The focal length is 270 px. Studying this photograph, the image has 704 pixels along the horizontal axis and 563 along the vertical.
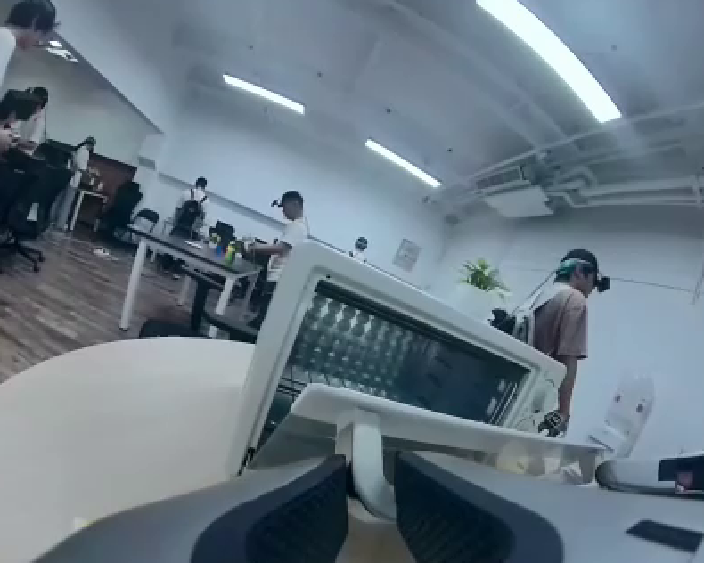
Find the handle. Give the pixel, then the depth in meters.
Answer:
(369, 473), 0.095 meters

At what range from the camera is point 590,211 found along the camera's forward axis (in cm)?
252.6

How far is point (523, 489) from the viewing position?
0.058 metres

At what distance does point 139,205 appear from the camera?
387.9 centimetres

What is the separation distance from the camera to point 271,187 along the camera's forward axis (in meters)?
4.297

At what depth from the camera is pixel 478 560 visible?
47 millimetres

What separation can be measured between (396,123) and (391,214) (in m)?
1.560

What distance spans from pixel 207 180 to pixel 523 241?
4840mm

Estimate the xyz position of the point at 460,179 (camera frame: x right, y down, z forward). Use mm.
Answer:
(1556, -1528, 3715)

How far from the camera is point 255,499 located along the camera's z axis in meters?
0.060

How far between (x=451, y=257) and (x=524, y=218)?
4.983 ft

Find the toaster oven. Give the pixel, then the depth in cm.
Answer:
(396,353), 52.3 cm

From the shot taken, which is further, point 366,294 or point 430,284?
point 430,284

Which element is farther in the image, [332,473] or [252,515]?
[332,473]

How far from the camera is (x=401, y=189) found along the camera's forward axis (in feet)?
15.573

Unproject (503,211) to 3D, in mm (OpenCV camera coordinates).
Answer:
(2120, -1050, 3509)

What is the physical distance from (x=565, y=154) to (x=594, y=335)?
1.885 meters

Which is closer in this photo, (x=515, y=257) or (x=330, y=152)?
(x=515, y=257)

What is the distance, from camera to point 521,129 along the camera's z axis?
2529 millimetres
